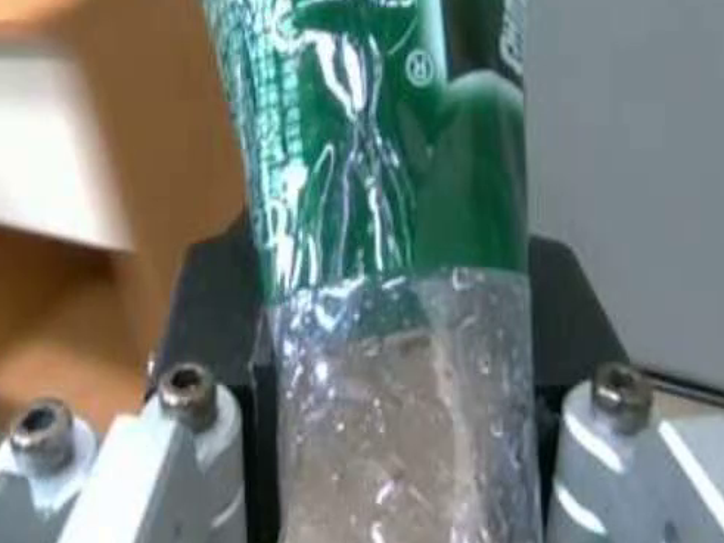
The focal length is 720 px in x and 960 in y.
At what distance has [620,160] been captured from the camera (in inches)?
27.43

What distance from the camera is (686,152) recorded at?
657 mm

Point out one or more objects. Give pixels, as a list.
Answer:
- bottle [372, 165]

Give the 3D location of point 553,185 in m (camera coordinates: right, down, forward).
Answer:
(0.195, -0.066, 0.751)

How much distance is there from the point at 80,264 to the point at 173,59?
1.502 ft

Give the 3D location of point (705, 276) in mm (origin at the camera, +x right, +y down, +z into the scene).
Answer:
(322, 4, 698)

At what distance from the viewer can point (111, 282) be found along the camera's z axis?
0.987 metres

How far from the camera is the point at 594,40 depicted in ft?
2.172

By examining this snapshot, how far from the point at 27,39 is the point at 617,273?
0.581 m

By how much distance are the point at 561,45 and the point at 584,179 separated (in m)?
0.106

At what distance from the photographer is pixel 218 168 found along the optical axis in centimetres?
61.8

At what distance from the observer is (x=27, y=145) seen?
64.2 cm

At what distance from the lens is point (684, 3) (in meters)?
0.605

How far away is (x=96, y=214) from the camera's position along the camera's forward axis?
0.648m
